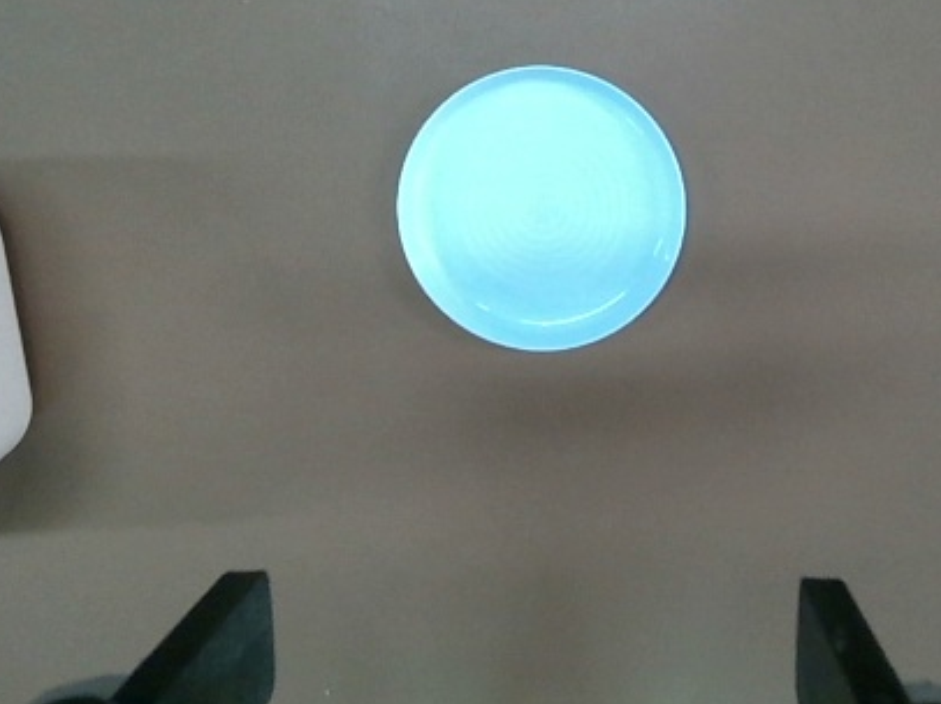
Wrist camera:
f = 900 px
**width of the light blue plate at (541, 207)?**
Approximately 18.4 cm.

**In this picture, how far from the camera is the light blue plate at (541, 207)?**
Approximately 58.7 cm.

